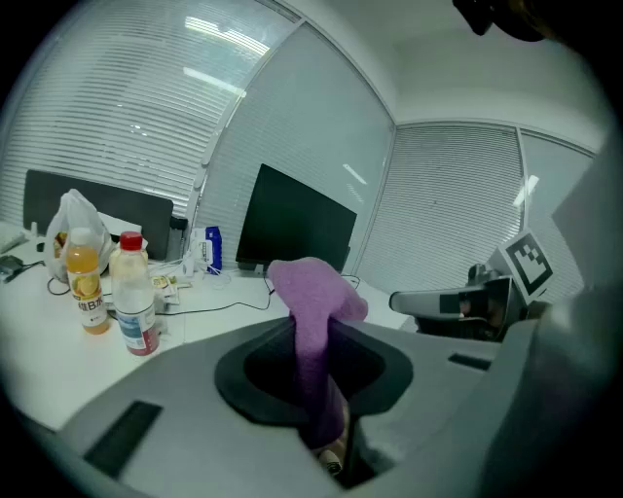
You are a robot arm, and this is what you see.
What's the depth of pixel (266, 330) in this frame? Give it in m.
about 0.071 m
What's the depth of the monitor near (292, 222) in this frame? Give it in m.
about 0.589 m
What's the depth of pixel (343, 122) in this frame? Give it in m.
about 0.787 m
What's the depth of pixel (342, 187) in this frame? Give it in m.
about 0.943 m
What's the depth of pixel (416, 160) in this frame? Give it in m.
about 1.060 m
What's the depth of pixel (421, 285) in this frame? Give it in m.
about 0.966 m
